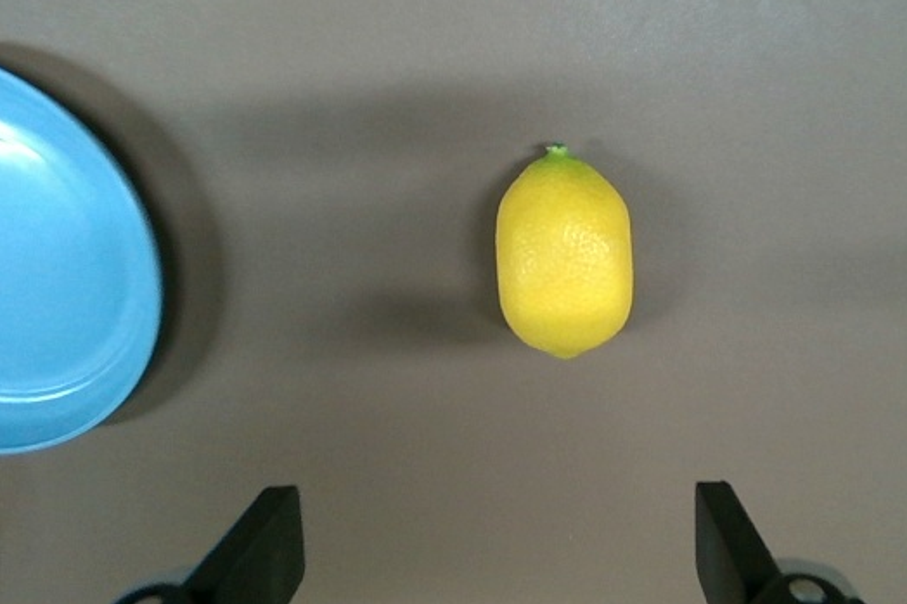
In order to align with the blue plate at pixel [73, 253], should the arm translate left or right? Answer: left
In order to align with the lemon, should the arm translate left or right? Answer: right
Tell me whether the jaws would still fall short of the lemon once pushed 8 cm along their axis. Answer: yes
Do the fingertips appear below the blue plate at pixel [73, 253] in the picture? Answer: yes
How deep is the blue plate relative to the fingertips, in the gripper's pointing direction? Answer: 16 cm
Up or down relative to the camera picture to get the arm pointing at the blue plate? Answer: up
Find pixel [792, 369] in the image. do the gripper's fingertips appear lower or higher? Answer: lower
